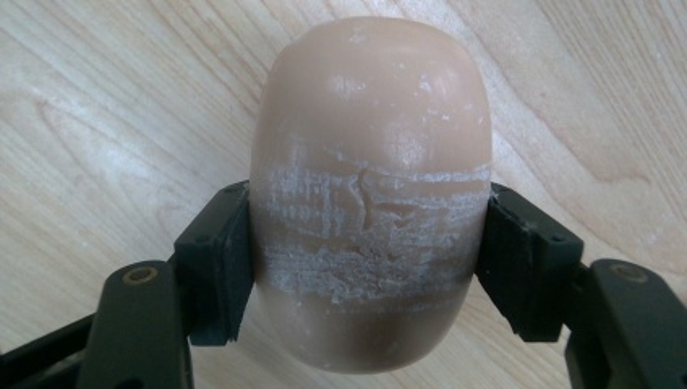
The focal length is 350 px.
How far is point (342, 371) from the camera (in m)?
0.081
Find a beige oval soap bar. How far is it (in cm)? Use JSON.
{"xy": [373, 143], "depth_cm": 6.5}
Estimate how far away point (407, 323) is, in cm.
7.6
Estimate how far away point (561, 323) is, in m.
0.072
